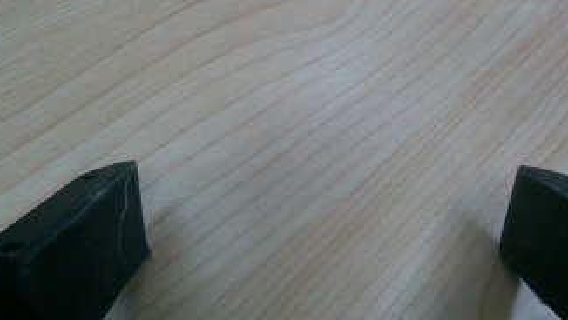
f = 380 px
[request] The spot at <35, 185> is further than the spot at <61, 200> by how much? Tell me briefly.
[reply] Close to 3.5 cm.
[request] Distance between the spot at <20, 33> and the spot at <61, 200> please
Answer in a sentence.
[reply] It's about 9.1 cm.
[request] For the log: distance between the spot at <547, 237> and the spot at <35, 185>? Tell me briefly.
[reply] Approximately 12.4 cm.
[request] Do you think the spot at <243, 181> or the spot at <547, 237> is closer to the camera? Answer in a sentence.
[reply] It looks like the spot at <547, 237> is nearer.
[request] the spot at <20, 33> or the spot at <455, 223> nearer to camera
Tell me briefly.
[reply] The spot at <455, 223>, by the look of it.
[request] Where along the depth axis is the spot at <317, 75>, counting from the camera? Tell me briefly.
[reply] Approximately 12.0 cm.
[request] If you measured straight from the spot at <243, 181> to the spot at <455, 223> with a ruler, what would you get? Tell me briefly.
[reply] About 5.8 cm, straight-line.
